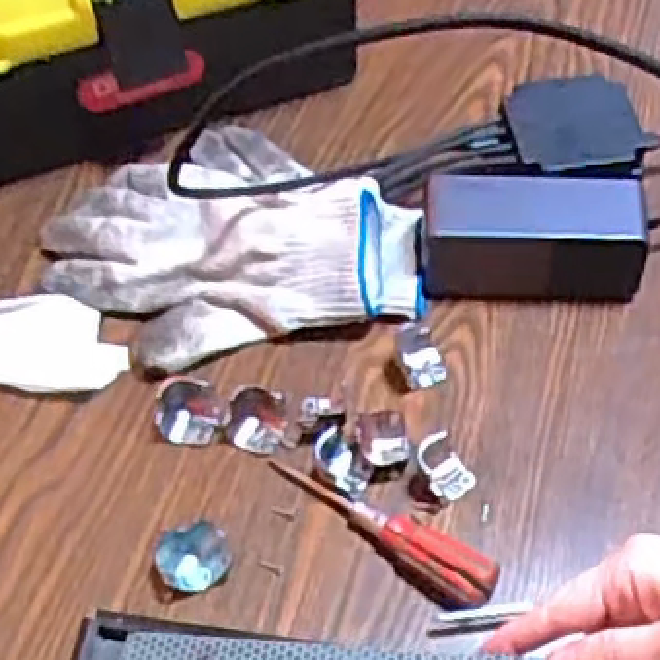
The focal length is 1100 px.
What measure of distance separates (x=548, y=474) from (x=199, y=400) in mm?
192

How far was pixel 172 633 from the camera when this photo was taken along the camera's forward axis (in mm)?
439

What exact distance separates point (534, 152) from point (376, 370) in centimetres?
16.1

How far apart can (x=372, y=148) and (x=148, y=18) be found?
6.22 inches

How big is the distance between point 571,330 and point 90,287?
0.910 feet

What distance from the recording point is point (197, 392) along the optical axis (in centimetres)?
60.8

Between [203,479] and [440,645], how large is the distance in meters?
0.157

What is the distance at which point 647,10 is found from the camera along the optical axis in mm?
823

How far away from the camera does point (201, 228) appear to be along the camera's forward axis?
2.185 feet

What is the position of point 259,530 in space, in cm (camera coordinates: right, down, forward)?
(-3.7, 10.5, 57.8)

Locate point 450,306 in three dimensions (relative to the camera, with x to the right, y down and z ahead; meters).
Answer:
(0.072, -0.013, 0.655)

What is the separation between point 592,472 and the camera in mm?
585

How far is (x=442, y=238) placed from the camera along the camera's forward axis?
2.067 ft

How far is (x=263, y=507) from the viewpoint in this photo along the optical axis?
58.5 cm

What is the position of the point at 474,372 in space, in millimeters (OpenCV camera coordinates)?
(82, 25, 626)

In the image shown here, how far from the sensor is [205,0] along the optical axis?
670mm

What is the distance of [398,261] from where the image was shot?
2.179ft
